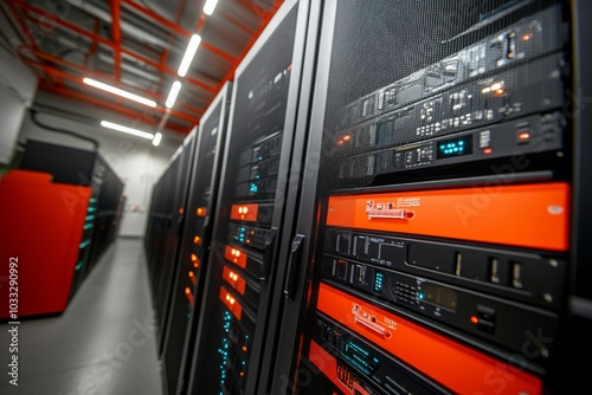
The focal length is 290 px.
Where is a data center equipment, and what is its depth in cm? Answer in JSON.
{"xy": [167, 227], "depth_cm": 262.8}
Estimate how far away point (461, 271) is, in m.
0.844
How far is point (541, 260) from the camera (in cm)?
79.7
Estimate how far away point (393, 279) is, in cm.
90.1
